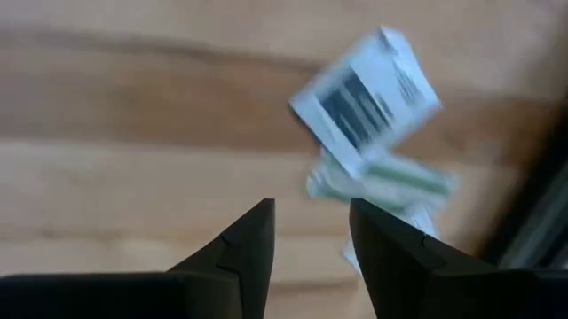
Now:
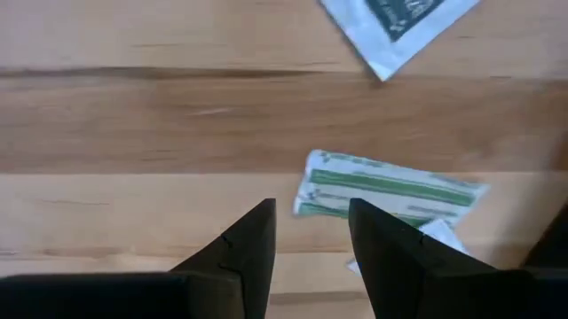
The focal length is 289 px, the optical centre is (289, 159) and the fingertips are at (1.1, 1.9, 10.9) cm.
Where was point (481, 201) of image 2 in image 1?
[451, 190]
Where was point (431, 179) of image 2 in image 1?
[412, 169]
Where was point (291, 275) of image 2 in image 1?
[288, 263]
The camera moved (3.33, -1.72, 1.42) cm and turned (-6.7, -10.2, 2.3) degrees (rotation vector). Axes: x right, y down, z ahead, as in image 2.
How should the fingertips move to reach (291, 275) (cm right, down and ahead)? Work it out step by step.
In image 1: (288, 263)
Lens distortion: small
With the camera's turn undone = (288, 263) rotated by (6.7, 10.2, -2.3) degrees = (343, 226)
Shift in x = 343 - 291 = 52 px
Pixels from centre = 343 - 289 = 54 px
Depth = (focal length * move right - pixels from centre * move ahead) / shift = (289 * 3.33 - 54 * 1.42) / 52 = (962.37 - 76.68) / 52 = 885.69 / 52 = 17.0 cm
Right of the camera = (x - centre x) * depth / focal length = (291 - 289) * 17.0 / 289 = 0.1 cm
Down from the camera = (y - centre y) * depth / focal length = (275 - 159) * 17.0 / 289 = 6.8 cm
Offset = (right, down, depth) - fingertips = (0.1, 6.8, 17.0) - (1.1, 1.9, 10.9) = (-1.0, 4.9, 6.1) cm
Between the fingers? no
